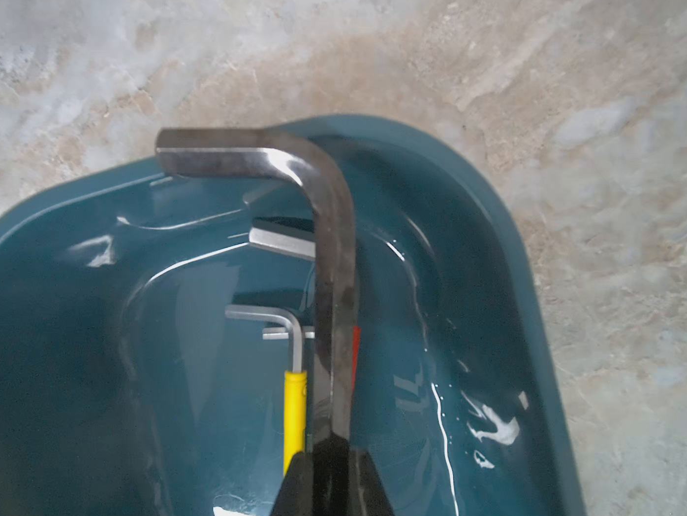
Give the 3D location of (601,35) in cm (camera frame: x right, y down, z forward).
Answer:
(11.7, -9.4, 16.0)

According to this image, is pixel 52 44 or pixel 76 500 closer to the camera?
pixel 76 500

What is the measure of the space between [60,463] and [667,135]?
11.15 inches

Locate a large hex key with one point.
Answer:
[333,291]

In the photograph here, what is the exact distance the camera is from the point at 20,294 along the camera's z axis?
10.4cm

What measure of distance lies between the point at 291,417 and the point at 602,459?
5.66 inches

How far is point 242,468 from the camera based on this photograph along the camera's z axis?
14.5cm

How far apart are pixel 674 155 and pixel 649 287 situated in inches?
2.22

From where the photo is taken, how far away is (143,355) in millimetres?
145

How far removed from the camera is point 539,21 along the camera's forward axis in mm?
160

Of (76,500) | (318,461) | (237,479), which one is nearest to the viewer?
(318,461)

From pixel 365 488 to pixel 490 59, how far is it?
0.171 metres

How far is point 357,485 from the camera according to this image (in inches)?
2.95

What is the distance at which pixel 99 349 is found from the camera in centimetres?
13.8

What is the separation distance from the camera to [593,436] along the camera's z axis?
0.153 m

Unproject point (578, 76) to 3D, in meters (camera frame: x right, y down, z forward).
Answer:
(0.107, -0.077, 0.159)

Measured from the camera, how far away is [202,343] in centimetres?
14.6

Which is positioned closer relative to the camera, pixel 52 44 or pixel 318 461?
pixel 318 461
